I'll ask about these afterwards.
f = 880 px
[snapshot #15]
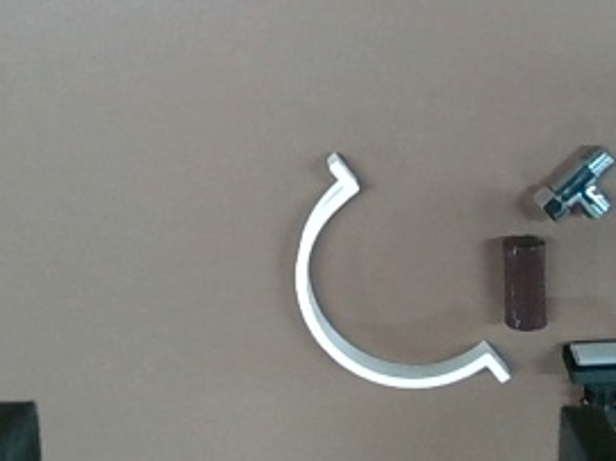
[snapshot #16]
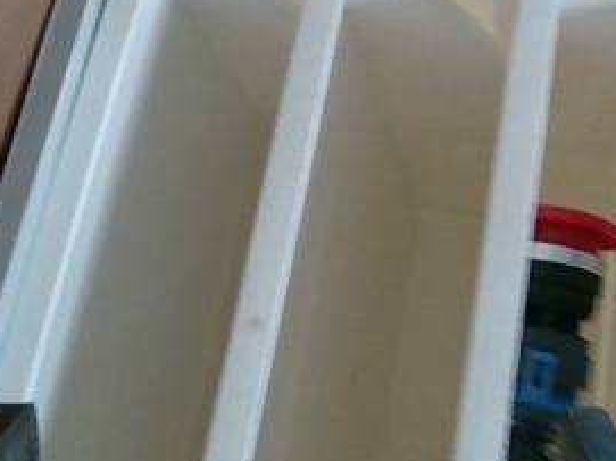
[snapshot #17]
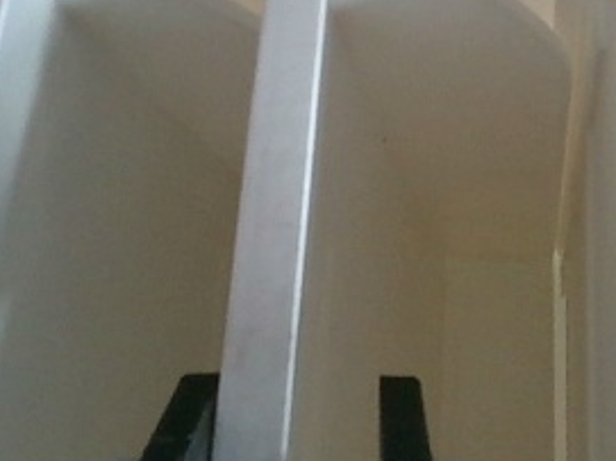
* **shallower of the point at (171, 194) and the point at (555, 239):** the point at (171, 194)
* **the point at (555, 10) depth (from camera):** 19.1 cm
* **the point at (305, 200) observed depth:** 15.2 cm
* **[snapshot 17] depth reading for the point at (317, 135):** 15.8 cm
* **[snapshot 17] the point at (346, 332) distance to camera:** 18.9 cm
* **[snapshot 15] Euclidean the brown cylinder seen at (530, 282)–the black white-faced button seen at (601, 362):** 7.6 cm
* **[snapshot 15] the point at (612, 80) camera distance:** 58.6 cm
